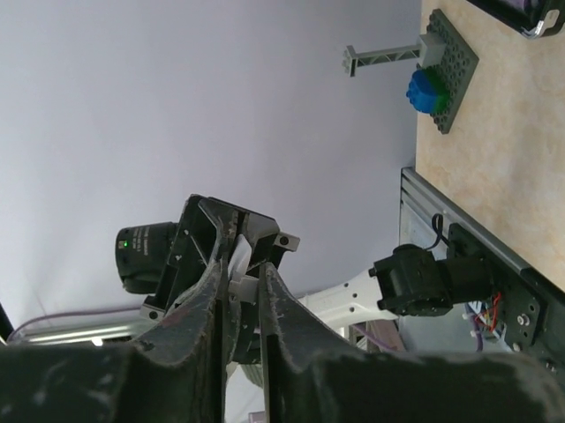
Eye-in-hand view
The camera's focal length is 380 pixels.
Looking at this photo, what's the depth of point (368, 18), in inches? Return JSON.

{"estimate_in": 25.9}

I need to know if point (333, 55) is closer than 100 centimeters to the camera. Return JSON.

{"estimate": true}

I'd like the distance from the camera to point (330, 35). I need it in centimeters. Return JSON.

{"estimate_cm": 66.4}

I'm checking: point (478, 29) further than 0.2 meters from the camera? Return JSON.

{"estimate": true}

